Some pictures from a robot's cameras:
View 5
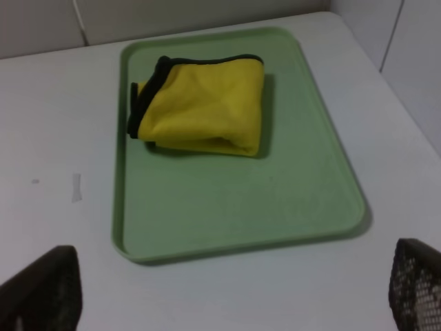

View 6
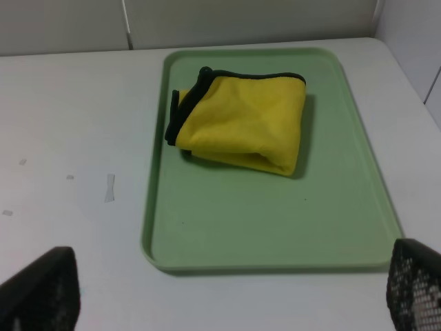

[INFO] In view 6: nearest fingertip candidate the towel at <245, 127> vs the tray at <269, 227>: tray
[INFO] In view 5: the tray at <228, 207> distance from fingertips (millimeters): 329
